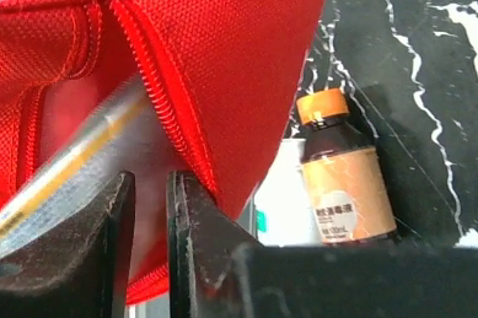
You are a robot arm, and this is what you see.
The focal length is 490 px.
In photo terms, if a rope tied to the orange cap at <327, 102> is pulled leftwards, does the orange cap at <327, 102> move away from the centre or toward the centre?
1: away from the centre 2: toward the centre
2

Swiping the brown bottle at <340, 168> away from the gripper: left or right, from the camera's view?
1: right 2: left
1

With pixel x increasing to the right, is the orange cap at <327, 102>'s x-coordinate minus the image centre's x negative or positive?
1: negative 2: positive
2

